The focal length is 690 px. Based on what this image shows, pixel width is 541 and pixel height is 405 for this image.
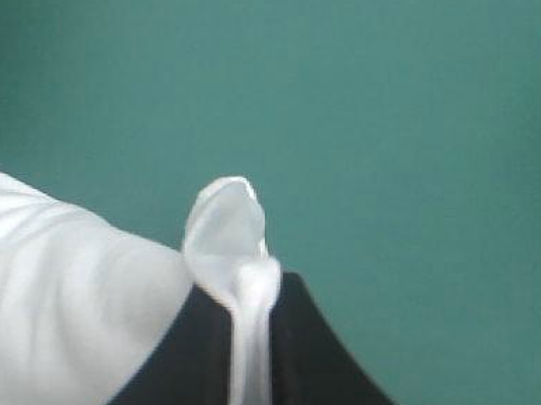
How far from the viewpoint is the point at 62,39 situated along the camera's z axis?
32.8 cm

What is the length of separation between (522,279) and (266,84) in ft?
0.493

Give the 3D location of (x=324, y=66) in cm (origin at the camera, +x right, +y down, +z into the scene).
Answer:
(2.7, -6.8, 34.3)

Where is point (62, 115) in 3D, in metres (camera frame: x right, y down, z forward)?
(-0.098, -0.041, 0.321)

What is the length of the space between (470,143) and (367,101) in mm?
54

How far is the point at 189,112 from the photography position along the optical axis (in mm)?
329

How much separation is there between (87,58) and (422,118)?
16.7cm

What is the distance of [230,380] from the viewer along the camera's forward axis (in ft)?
0.309

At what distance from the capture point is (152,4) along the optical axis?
33.8 cm

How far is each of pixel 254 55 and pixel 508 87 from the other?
0.129m

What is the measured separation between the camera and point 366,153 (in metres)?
0.336

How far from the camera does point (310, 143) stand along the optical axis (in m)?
0.334

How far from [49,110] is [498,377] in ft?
0.778

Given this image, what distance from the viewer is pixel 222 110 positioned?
331 mm

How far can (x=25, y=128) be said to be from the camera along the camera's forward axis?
0.317 m

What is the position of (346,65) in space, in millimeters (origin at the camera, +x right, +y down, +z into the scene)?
(38, -69, 345)

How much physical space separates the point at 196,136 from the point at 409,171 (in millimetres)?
104

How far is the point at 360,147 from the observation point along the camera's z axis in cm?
33.7
